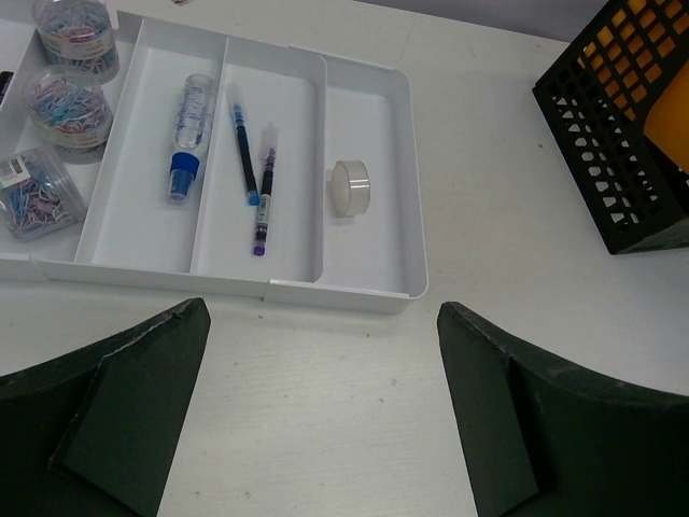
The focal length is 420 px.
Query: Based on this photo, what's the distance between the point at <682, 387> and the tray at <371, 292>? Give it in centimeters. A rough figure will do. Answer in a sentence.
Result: The distance from the point at <682, 387> to the tray at <371, 292> is 37 centimeters.
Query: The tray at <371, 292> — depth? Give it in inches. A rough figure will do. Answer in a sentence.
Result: The z-distance from the camera to the tray at <371, 292> is 13 inches.
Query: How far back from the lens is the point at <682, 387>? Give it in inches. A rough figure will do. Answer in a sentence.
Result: The point at <682, 387> has a depth from the camera of 17 inches.
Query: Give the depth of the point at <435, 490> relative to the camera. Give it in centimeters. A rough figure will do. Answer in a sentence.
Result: Seen from the camera, the point at <435, 490> lies at a depth of 33 centimeters.
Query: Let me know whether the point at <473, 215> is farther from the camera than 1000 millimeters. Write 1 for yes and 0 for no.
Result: 0
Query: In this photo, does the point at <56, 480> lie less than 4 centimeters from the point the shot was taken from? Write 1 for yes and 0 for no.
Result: 0
